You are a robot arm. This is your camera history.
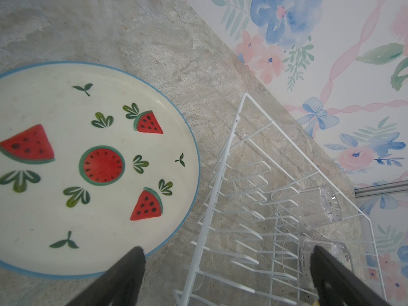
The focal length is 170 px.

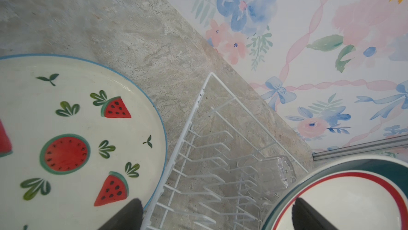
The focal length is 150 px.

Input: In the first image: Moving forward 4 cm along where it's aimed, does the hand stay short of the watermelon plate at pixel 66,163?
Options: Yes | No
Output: Yes
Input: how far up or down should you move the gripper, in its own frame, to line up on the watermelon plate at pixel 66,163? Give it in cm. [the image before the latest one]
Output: Up 0.8 cm
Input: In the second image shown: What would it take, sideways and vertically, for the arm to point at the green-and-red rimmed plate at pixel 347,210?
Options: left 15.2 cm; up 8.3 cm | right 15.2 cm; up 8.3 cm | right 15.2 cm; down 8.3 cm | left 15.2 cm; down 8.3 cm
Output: right 15.2 cm; down 8.3 cm
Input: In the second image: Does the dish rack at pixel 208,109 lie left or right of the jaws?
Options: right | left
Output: left
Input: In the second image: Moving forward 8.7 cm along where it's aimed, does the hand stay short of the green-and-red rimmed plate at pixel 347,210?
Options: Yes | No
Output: No
